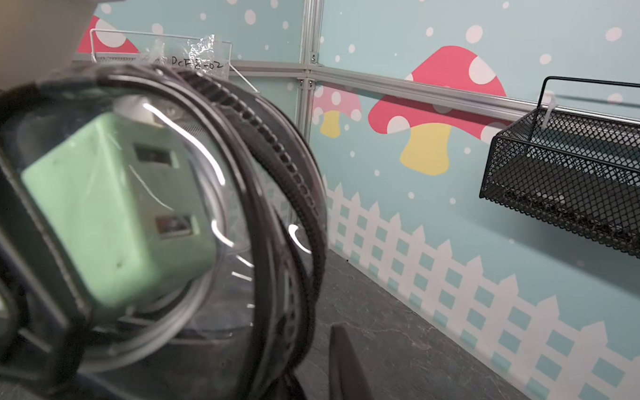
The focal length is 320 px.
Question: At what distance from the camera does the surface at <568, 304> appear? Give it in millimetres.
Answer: 534 millimetres

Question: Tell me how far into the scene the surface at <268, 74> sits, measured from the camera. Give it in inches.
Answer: 29.3 inches

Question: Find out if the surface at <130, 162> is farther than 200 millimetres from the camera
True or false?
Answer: false

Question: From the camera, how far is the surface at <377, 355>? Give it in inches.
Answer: 23.5 inches

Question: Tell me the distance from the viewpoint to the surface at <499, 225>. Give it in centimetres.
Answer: 58.6 centimetres

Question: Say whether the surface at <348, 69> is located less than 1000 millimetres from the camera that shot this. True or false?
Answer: true

